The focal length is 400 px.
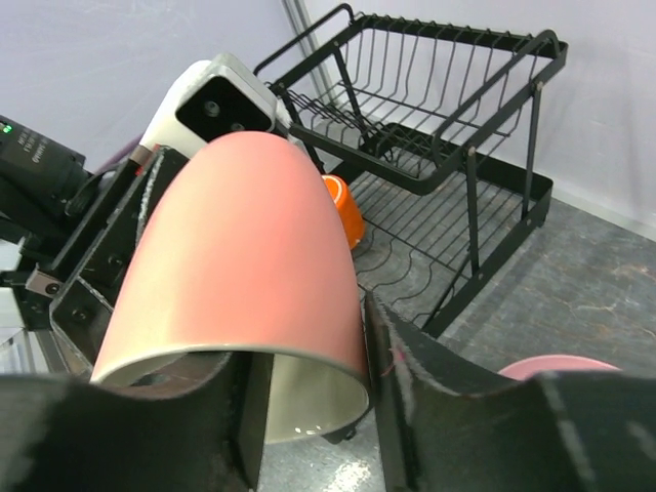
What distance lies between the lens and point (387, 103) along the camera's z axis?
0.744m

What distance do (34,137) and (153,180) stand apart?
110 millimetres

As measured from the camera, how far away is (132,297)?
10.5 centimetres

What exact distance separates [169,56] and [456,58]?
0.464m

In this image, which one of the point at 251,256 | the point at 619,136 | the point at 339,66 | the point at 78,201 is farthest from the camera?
the point at 339,66

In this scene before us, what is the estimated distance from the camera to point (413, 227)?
1.956ft

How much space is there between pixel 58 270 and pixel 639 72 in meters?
0.521

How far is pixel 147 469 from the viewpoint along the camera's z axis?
0.048 meters

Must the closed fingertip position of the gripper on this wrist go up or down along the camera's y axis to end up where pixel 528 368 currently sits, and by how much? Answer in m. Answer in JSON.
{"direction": "down", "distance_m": 0.104}

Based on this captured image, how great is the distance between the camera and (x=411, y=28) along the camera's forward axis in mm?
473

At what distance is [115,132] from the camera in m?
0.678

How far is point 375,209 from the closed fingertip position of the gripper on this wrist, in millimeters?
506

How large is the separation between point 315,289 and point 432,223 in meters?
0.508

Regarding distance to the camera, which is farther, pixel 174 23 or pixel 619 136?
pixel 174 23

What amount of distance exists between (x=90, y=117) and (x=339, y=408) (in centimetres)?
69.0

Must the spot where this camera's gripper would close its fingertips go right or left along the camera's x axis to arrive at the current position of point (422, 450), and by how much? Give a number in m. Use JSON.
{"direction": "right", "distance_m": 0.017}

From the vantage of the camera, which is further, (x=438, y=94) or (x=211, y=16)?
(x=211, y=16)

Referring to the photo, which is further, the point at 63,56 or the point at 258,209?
the point at 63,56

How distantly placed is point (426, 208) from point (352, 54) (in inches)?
13.39

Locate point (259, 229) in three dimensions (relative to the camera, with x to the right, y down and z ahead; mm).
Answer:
(-19, -5, 114)

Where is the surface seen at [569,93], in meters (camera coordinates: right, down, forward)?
(0.286, -0.180, 0.466)

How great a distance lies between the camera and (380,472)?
41.8cm

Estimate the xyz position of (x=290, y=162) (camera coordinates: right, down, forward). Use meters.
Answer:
(-0.013, -0.031, 0.149)

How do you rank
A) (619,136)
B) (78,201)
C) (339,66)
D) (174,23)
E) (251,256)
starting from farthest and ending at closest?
(174,23) → (339,66) → (619,136) → (78,201) → (251,256)

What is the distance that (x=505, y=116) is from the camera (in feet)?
1.098

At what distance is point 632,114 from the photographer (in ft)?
1.399

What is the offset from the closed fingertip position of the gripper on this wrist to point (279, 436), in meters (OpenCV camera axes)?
(-0.016, 0.051, 0.002)
